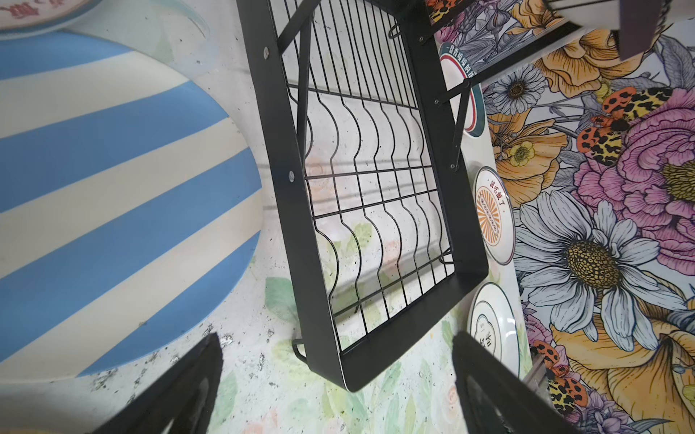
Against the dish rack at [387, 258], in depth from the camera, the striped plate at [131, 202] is closer.
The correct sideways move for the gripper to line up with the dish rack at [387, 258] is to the right.
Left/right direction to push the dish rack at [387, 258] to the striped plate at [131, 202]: left.
